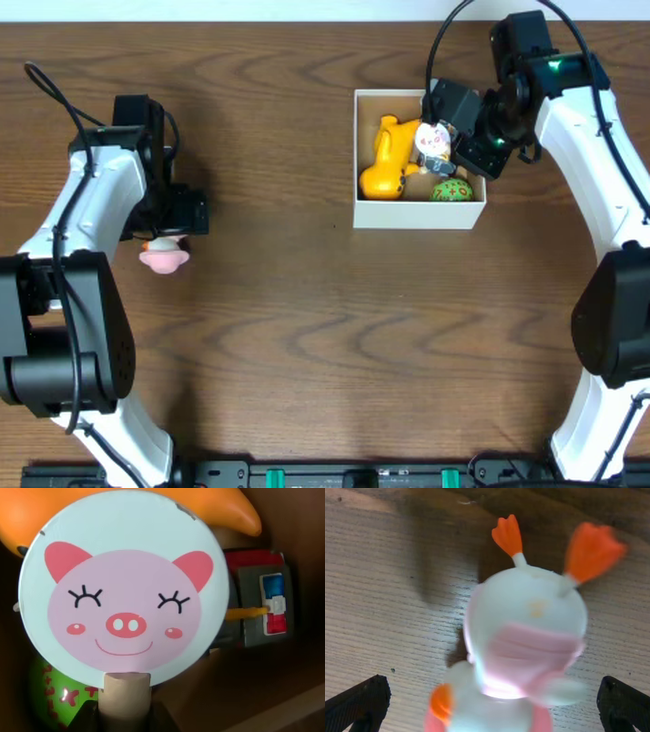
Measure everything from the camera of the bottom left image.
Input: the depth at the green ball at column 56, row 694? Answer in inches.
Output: Approximately 5.5 inches
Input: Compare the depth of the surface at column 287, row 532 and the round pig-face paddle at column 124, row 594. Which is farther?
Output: The surface at column 287, row 532
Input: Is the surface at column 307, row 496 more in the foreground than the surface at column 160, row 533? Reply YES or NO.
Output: NO
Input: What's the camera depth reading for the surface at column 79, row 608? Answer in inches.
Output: Approximately 3.1 inches
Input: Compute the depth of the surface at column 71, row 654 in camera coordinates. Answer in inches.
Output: Approximately 3.3 inches
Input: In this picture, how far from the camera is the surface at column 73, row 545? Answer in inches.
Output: Approximately 2.9 inches
